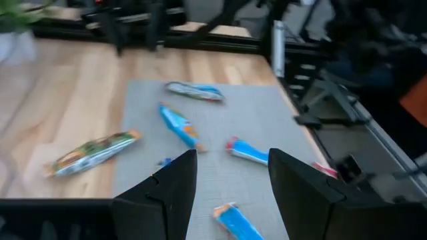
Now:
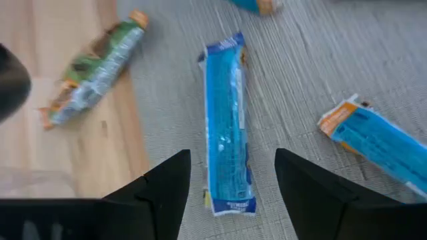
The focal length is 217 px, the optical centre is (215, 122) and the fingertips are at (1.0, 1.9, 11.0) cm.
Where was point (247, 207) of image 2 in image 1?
out of view
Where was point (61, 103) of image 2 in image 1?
[67, 163]
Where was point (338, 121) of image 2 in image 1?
[221, 211]
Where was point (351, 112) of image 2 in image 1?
[228, 208]
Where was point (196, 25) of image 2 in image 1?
[164, 146]
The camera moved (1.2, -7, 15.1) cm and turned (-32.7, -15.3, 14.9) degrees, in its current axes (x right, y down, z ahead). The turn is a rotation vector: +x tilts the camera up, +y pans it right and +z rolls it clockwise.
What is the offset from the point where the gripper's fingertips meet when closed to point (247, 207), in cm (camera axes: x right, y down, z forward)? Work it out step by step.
In image 1: out of view, so can't triangulate
Estimated depth ≈ 15.7 cm
Right of the camera = (x - centre x) * depth / focal length = (247 - 215) * 15.7 / 217 = 2.3 cm
Down from the camera = (y - centre y) * depth / focal length = (207 - 122) * 15.7 / 217 = 6.1 cm
Offset = (right, down, depth) - fingertips = (2.3, 6.1, 15.7) - (1.0, 1.9, 11.0) = (1.3, 4.2, 4.7) cm
Is that point where the fingertips would close? no
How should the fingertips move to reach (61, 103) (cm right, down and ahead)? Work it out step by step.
In image 1: (67, 163)
Lens distortion: small
With the camera's turn undone = (67, 163) rotated by (32.7, 15.3, -14.9) degrees = (137, 65)
Disparity in x = 137 - 61 = 76 px
Pixels from centre = 137 - 215 = -78 px
Depth = (focal length * move right - pixels from centre * move ahead) / disparity = (217 * 1.2 - (-78) * 15.1) / 76 = (260.4 - (-1177.8)) / 76 = 1438.2 / 76 = 18.9 cm
Right of the camera ≈ -13.6 cm
Down from the camera ≈ -1.7 cm
Offset = (right, down, depth) - fingertips = (-13.6, -1.7, 18.9) - (1.0, 1.9, 11.0) = (-14.6, -3.6, 7.9) cm
Is that point where the fingertips would close? no
